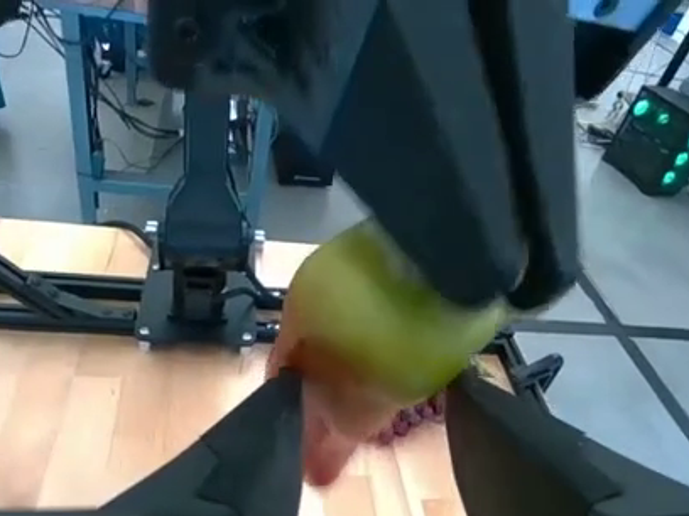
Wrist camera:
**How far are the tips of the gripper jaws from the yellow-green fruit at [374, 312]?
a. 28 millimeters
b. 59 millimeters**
a. 28 millimeters

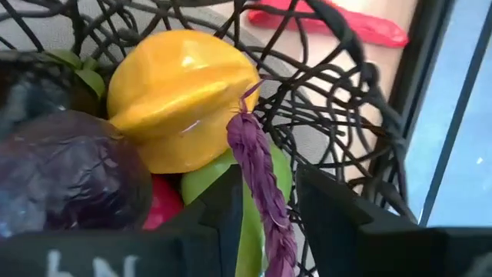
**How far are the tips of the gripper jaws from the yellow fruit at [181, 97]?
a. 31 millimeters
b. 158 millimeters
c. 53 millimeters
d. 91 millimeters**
c. 53 millimeters

